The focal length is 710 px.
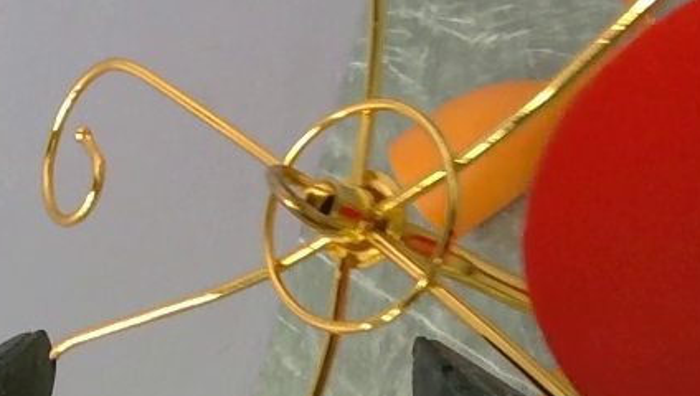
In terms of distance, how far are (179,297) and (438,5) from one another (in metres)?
0.314

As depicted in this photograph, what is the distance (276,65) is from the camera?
0.592 m

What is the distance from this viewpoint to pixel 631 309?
0.359 ft

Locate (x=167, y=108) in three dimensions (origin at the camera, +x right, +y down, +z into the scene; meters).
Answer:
(-0.134, -0.065, 0.518)

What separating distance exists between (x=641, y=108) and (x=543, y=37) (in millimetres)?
444

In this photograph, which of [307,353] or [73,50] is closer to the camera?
[73,50]

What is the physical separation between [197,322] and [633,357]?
0.485m

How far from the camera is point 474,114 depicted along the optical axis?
0.473 m

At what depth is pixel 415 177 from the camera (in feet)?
1.542

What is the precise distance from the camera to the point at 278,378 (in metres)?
0.590

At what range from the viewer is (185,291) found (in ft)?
1.789

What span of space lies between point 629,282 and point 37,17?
42.4 centimetres

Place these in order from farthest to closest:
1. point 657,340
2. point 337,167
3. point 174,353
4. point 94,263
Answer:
point 337,167 → point 174,353 → point 94,263 → point 657,340

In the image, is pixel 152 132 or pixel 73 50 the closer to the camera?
pixel 73 50

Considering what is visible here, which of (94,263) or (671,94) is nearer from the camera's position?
(671,94)

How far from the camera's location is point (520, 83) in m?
0.481

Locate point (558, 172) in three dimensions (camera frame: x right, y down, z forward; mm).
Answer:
(32, -4, 119)

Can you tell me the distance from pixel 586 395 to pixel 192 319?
18.81 inches

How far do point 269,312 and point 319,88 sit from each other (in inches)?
7.82

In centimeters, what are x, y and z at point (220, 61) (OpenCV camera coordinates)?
(-10.0, -10.3, 55.0)

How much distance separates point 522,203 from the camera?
507 millimetres

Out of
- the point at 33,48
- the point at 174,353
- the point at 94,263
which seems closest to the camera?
the point at 33,48

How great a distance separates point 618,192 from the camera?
0.376 feet
